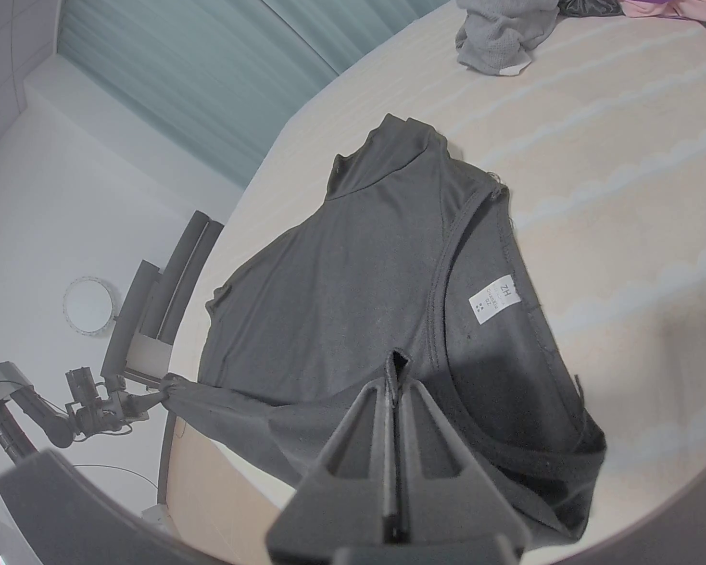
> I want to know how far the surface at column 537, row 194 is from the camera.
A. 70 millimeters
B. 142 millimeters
B
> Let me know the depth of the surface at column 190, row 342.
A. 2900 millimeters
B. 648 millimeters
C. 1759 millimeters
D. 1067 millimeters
B
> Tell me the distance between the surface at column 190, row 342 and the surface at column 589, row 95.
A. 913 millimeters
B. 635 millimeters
A
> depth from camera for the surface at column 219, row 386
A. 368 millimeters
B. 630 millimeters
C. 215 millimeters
A
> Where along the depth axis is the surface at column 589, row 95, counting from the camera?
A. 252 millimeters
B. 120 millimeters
B
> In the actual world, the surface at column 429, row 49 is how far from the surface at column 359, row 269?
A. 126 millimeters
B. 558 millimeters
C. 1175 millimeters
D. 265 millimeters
B
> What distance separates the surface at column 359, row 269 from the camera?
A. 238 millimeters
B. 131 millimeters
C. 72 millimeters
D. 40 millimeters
A
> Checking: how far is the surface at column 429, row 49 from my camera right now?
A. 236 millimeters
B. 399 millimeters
B
